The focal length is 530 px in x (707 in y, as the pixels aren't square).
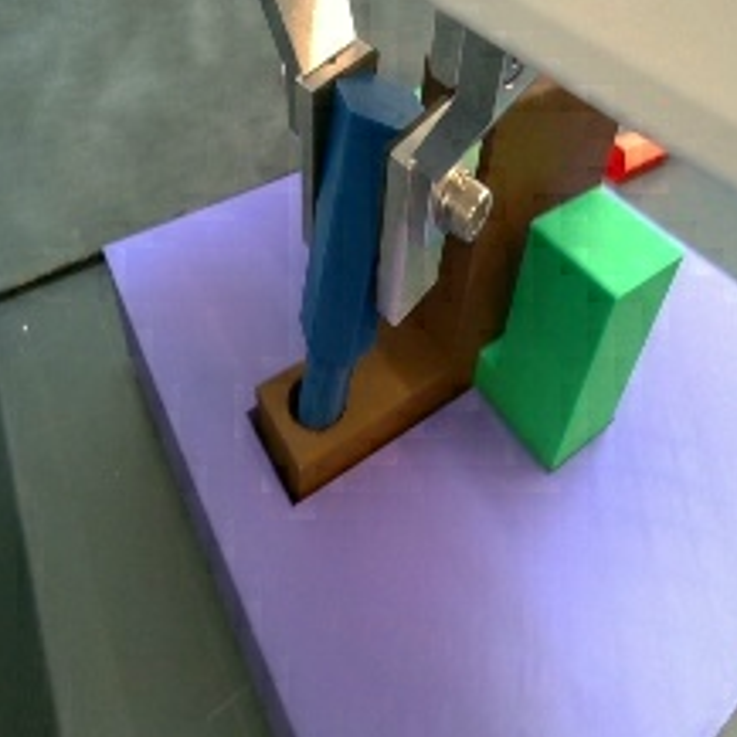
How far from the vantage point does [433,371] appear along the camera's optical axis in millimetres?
185

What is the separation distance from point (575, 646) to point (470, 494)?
4.2 cm

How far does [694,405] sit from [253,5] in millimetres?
310

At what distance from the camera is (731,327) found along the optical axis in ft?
0.728

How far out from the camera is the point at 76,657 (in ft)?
0.601

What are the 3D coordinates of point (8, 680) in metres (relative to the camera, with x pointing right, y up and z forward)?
(-0.113, -0.074, 0.159)

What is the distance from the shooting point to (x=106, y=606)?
0.636 ft

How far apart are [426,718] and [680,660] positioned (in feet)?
0.227

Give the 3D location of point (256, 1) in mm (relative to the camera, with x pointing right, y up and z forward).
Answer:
(-75, 184, 346)

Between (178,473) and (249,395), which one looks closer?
(249,395)

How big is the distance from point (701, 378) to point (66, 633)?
24.5 centimetres

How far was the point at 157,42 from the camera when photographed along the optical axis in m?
0.316

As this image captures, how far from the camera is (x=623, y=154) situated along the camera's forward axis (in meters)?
0.381

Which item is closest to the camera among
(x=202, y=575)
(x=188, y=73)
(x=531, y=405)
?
(x=531, y=405)

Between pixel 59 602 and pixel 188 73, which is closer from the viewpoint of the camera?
pixel 59 602

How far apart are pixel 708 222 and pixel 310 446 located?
0.335 metres

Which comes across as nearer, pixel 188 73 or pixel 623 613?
pixel 623 613

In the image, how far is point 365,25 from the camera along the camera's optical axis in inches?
15.16

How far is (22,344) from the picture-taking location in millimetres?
265

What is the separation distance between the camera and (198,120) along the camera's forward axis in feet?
1.077

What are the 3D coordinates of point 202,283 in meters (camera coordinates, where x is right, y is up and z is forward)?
(-0.069, 0.026, 0.216)

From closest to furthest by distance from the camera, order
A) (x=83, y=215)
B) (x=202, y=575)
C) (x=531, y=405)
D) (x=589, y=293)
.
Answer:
(x=589, y=293)
(x=531, y=405)
(x=202, y=575)
(x=83, y=215)

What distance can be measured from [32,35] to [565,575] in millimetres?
335
